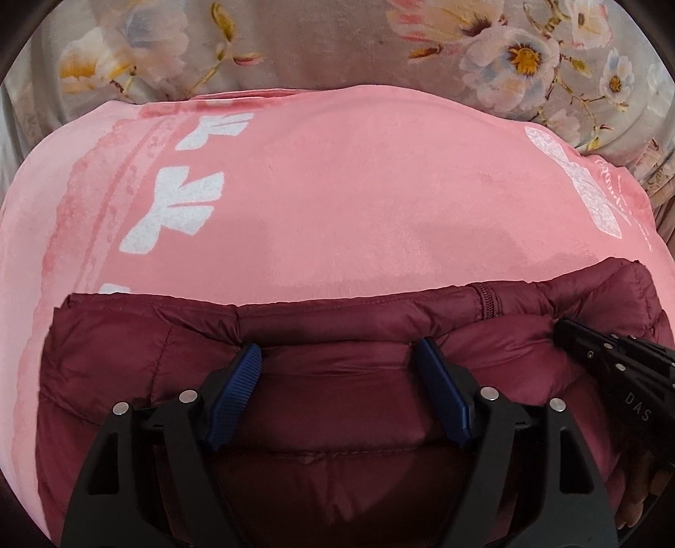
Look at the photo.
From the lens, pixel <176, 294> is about 6.1in away.
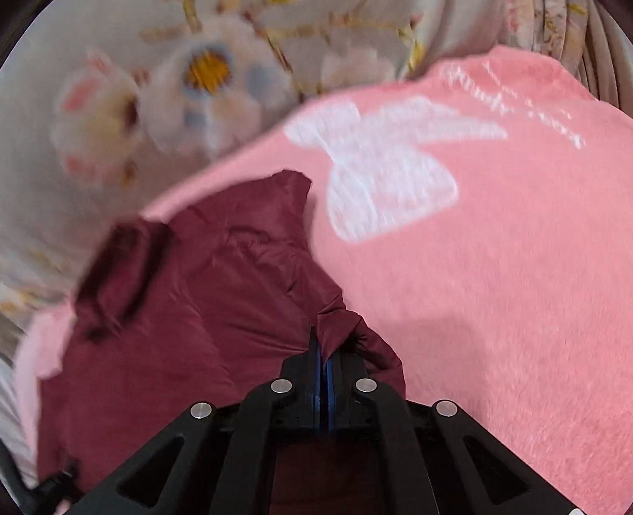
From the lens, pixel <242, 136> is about 14.3in away.
